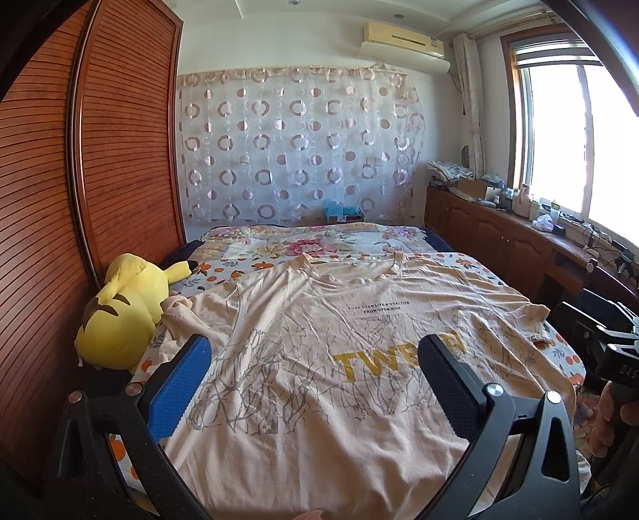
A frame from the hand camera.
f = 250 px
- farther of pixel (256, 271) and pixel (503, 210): pixel (503, 210)
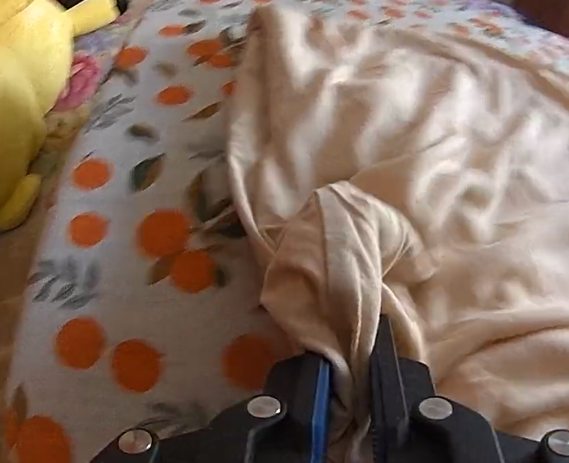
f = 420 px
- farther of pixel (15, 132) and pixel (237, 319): pixel (15, 132)
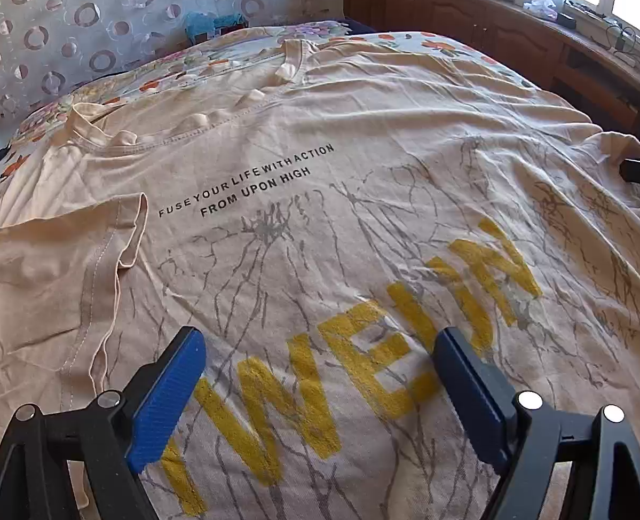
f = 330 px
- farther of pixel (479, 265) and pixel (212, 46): pixel (212, 46)
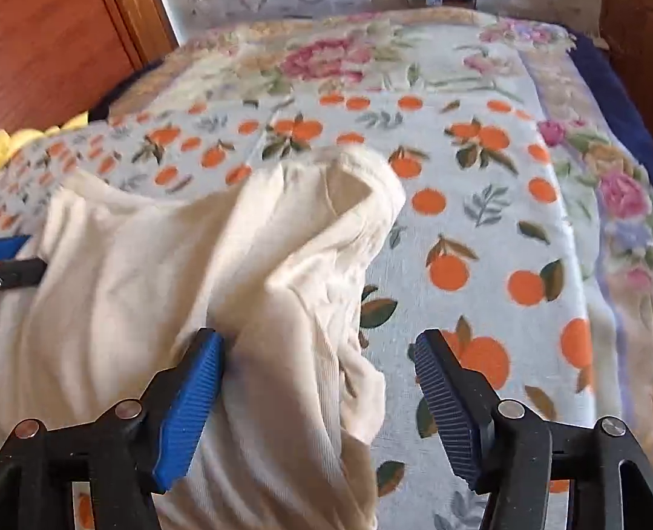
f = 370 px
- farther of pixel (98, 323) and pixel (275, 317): pixel (98, 323)
